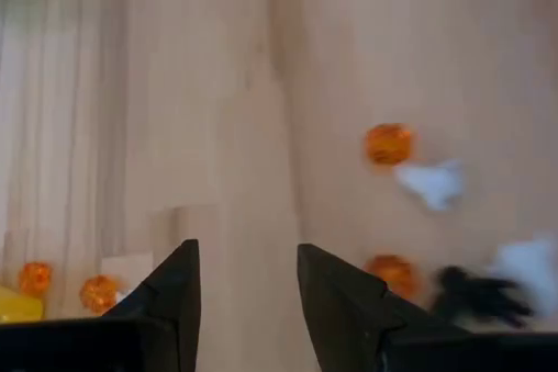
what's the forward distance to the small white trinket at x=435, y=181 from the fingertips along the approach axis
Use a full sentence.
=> The forward offset of the small white trinket at x=435, y=181 from the gripper's fingertips along the approach axis is 2.2 in.
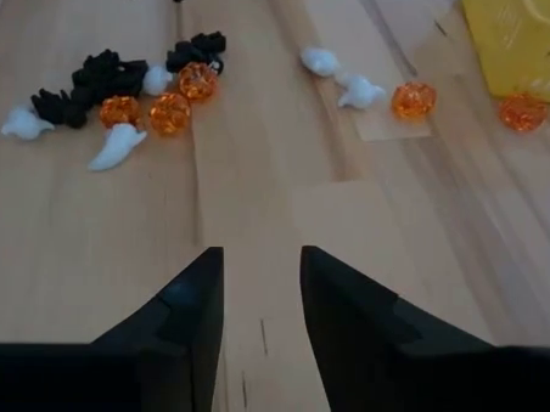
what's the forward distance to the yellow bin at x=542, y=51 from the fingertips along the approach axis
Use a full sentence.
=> The forward offset of the yellow bin at x=542, y=51 from the gripper's fingertips along the approach axis is 4.7 in.
